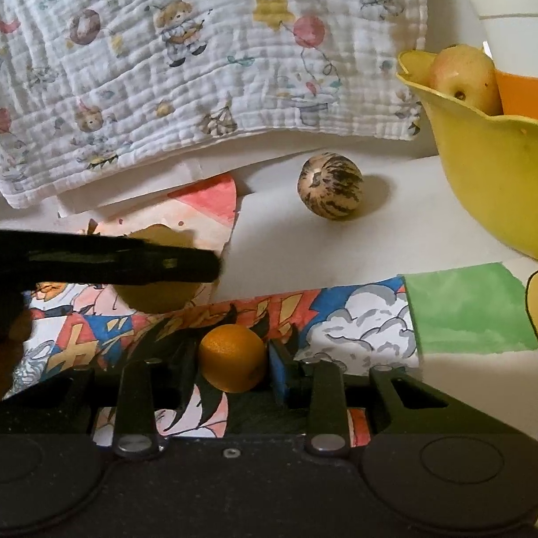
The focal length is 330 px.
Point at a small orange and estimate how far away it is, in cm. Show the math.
Pixel: (231, 348)
Edges: (232, 324), (232, 393)
Span in pixels = 393 - 324 = 69 px
True span ≈ 3.1 cm
Distance from the camera = focal length * true span / span in pixels = 330 * 3.1 / 69 = 14.8 cm
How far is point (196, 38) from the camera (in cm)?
21.1
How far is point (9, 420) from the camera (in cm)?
5.4
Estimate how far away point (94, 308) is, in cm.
28.2
